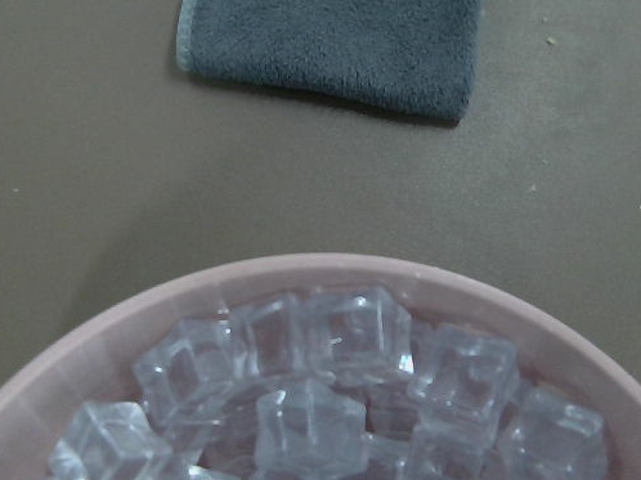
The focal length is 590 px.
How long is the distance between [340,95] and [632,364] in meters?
0.161

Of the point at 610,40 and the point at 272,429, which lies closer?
the point at 272,429

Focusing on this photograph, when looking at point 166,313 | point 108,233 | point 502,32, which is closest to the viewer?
point 166,313

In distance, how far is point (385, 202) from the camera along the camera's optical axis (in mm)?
246

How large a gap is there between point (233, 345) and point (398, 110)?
131mm

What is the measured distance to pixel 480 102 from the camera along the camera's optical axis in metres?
0.258

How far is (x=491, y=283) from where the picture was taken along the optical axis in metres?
0.242

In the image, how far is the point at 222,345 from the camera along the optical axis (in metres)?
0.164

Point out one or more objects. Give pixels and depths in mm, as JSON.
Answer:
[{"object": "ice cubes", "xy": [328, 418], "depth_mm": 166}]

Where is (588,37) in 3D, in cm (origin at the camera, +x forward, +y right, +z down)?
(26.7, 12.0, -9.0)

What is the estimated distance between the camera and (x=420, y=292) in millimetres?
160

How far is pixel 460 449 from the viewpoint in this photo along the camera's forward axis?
0.165 metres

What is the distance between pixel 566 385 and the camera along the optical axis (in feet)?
0.543

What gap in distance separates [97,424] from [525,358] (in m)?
0.120

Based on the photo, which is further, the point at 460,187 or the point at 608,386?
the point at 460,187

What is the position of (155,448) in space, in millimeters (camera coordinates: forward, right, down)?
(164, -46, 58)

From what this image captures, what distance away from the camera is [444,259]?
0.243 meters

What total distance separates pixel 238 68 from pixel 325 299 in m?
0.123
